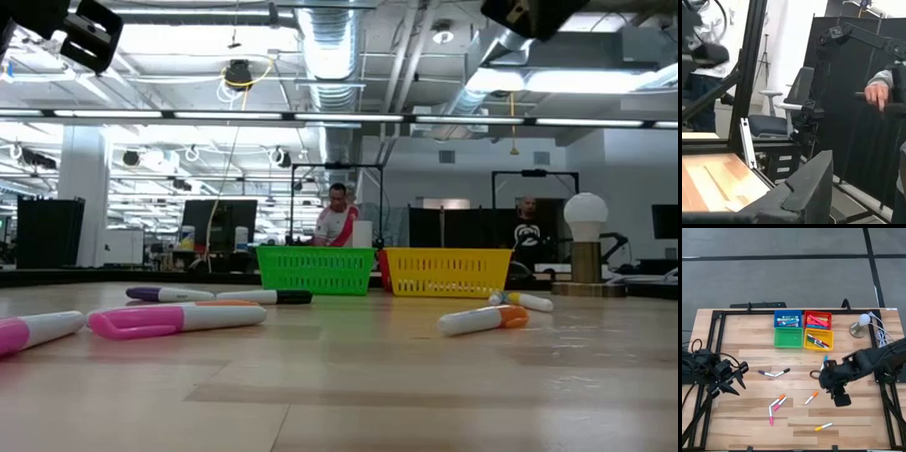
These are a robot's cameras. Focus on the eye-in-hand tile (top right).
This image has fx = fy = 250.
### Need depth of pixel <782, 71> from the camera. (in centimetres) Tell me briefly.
The depth of pixel <782, 71> is 474.4 centimetres.

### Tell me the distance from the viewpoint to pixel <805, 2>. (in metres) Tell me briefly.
Relative to the camera, pixel <805, 2> sits at a depth of 4.427 metres.

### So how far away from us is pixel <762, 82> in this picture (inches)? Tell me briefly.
From the viewpoint of this photo, pixel <762, 82> is 201.4 inches away.

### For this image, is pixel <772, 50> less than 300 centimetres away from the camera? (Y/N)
N

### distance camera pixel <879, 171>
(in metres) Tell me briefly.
The camera sees pixel <879, 171> at a depth of 2.146 metres.

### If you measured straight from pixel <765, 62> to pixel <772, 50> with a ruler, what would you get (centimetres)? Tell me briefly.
Measured point to point, pixel <765, 62> and pixel <772, 50> are 30.3 centimetres apart.

